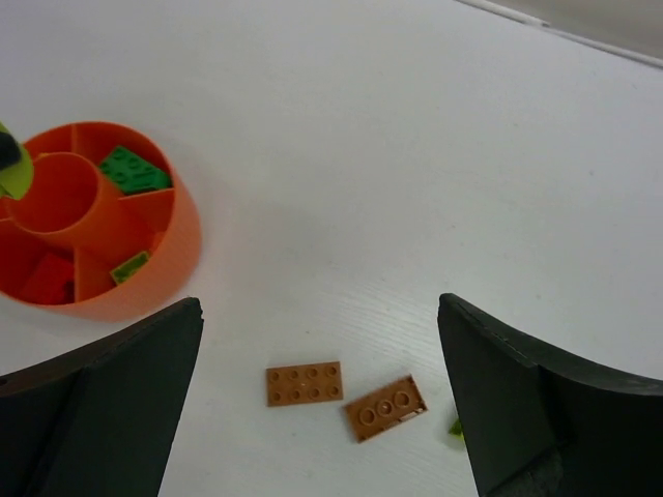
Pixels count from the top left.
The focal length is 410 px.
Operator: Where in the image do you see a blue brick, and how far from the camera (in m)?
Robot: not visible
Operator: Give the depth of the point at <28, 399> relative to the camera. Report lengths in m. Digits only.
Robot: 0.066
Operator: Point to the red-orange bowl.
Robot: <166, 265>
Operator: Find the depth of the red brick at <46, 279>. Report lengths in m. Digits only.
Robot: 0.328
